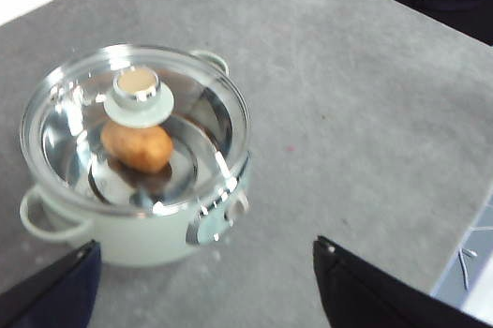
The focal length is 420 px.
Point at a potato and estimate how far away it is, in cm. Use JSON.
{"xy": [142, 149], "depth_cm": 50.4}
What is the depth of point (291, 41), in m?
0.76
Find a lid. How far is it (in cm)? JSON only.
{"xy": [132, 86], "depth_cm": 40.9}
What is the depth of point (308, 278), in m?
0.51
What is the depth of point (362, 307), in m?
0.10
